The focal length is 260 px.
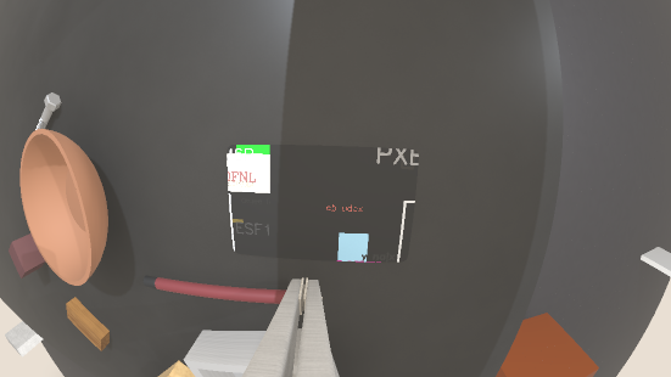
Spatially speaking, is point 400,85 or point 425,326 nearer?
point 400,85

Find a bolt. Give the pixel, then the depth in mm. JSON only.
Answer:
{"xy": [50, 106], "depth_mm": 98}

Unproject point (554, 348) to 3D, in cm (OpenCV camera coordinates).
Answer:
(119.0, 87.9, 89.5)

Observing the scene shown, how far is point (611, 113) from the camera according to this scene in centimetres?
91.2

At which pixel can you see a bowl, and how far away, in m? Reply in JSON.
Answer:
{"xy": [63, 206], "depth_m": 0.117}

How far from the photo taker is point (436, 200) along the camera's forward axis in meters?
0.116

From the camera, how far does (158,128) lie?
0.365 ft

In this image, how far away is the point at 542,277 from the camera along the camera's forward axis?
1.133 meters

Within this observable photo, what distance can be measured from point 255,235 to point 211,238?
2.5 cm

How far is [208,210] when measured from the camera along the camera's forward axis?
120 mm

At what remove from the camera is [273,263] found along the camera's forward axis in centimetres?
12.5

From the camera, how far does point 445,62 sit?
0.103 metres

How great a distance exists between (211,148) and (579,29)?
5.898ft

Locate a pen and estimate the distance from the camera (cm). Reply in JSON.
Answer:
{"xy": [216, 291], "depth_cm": 12.3}

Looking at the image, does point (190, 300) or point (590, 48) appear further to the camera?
point (590, 48)

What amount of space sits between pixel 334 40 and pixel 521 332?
1715 mm

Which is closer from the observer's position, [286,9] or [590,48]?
[286,9]

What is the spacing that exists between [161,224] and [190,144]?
0.163 ft

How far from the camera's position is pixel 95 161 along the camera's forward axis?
0.116 metres

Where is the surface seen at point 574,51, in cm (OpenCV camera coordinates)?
(127.8, -70.9, 85.6)
